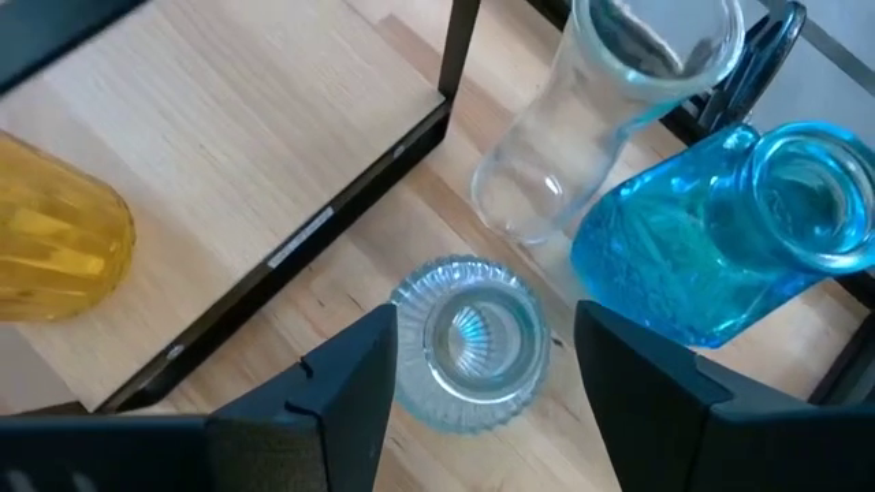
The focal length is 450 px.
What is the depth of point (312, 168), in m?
0.198
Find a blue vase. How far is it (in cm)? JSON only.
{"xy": [736, 224], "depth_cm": 13.8}
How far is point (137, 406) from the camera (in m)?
0.196
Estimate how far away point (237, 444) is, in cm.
3.9
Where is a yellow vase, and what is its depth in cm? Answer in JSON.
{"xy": [64, 213], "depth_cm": 14.3}
